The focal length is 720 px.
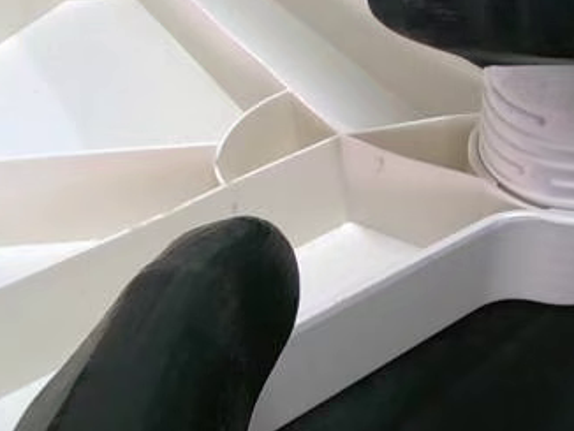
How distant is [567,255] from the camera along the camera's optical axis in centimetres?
16.7

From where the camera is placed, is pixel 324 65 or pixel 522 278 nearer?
pixel 522 278

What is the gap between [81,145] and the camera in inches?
10.18

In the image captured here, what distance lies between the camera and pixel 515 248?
0.554 feet

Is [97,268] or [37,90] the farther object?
[37,90]

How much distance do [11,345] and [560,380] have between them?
13.0 centimetres

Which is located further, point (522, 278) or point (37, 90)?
point (37, 90)

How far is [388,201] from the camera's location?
194 millimetres

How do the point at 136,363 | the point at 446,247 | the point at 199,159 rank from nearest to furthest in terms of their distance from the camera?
the point at 136,363
the point at 446,247
the point at 199,159

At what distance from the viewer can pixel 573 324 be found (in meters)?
0.18

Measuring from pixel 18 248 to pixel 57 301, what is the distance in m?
0.06

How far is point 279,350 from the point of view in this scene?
0.324ft

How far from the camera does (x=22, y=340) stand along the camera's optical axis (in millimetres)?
178

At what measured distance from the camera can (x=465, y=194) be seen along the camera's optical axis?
0.17 metres

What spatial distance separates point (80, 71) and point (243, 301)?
239mm

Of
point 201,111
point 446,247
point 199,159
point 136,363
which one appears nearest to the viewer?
point 136,363

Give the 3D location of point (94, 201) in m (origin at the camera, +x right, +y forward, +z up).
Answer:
(-0.054, 0.211, 0.004)

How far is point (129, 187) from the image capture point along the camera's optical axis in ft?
0.68

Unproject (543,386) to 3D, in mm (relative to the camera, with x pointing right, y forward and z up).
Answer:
(62, 169, -42)

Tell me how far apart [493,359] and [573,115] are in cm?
6.5

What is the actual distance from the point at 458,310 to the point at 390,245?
3.0 cm

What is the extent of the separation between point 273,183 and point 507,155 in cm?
6.1

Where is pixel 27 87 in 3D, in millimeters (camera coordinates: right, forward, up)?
(-100, 294, 50)
